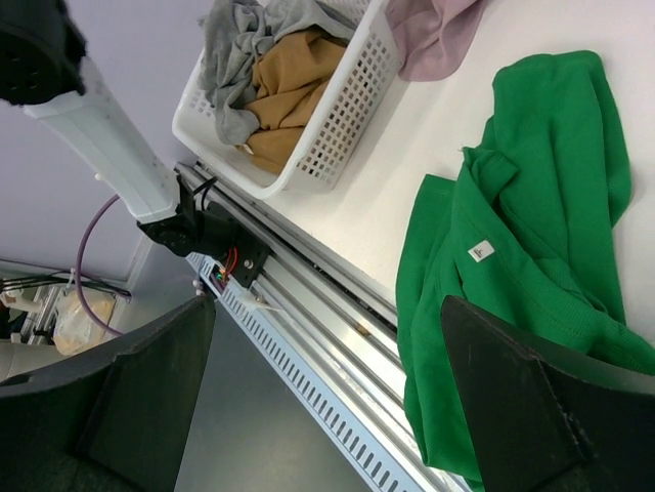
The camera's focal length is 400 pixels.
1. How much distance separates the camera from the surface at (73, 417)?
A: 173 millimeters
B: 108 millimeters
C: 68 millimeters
C
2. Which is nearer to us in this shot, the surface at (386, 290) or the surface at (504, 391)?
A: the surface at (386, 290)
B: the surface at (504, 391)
B
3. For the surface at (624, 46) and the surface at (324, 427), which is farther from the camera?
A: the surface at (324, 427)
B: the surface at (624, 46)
A
